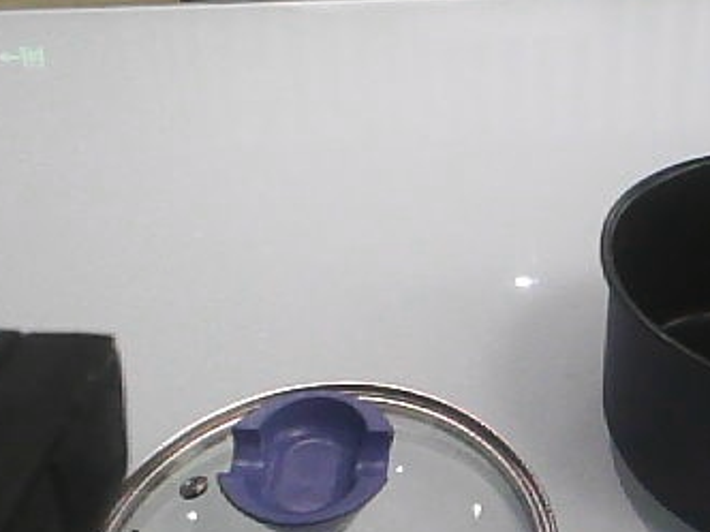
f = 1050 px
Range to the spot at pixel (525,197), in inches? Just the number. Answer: 23.7
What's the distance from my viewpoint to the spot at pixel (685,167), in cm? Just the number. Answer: 44.8
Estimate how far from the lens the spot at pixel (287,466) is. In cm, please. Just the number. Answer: 37.1
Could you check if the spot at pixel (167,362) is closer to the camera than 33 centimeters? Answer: No.
